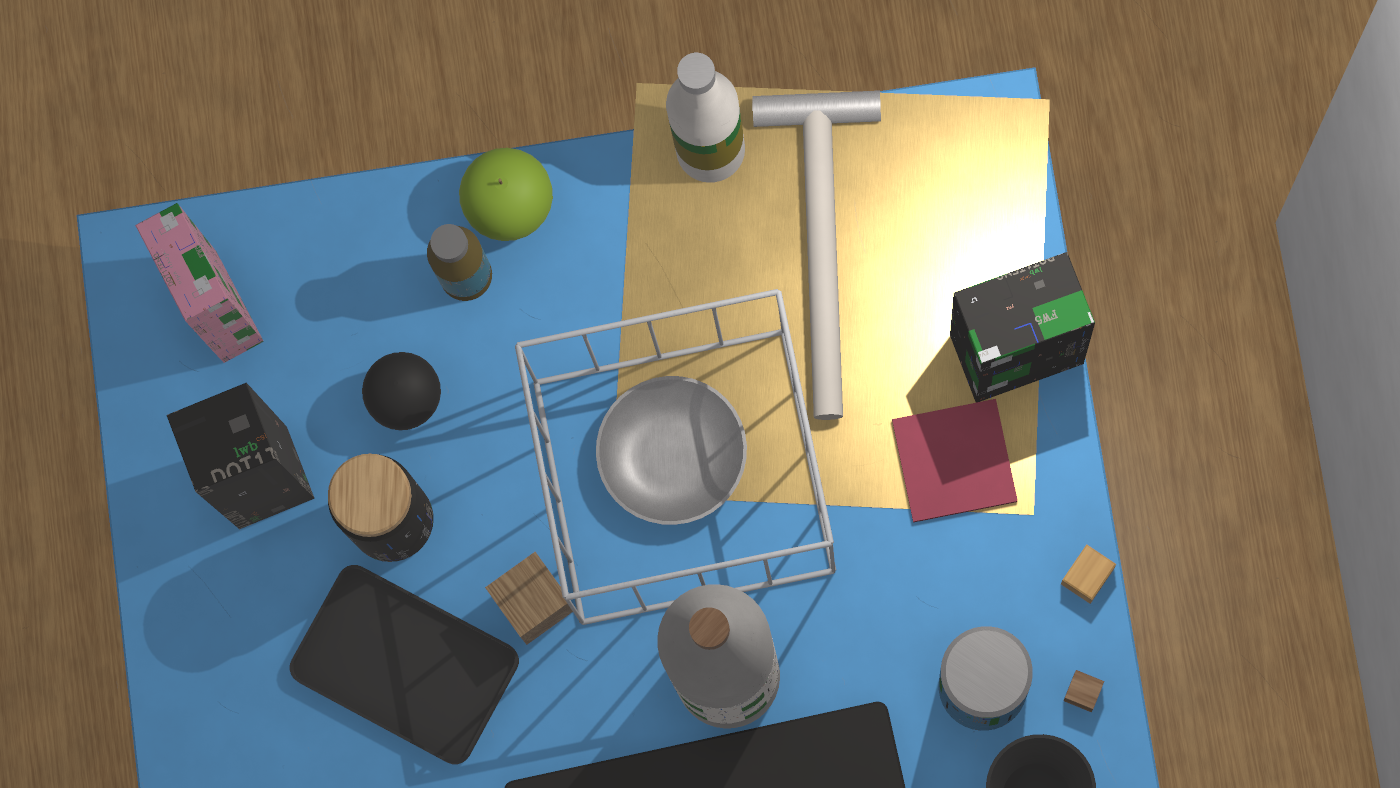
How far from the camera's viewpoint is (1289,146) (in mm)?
3649

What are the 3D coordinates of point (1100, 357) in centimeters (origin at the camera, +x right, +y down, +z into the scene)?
(43.4, -4.0, 361.4)

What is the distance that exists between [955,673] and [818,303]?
1.165 feet

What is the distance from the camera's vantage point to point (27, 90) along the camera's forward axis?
12.272ft

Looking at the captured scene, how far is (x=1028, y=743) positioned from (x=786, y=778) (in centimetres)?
20.8

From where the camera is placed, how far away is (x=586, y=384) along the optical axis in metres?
2.860

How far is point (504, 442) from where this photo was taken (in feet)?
9.362

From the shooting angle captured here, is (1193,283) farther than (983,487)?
Yes

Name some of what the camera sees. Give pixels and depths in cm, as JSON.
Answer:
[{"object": "box", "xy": [1021, 327], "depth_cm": 268.5}]

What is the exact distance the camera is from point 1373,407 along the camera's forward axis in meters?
3.204

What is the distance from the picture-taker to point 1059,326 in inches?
105.65

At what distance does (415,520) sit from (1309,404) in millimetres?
1227

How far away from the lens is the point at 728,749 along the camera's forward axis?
2.778 m

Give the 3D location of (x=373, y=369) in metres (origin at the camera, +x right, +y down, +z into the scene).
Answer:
(-0.276, -0.021, 2.816)

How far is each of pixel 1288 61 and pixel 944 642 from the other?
113.3 cm

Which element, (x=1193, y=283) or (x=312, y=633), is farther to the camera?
(x=1193, y=283)

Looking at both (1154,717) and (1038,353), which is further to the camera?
(1154,717)

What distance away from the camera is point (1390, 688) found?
10.990ft
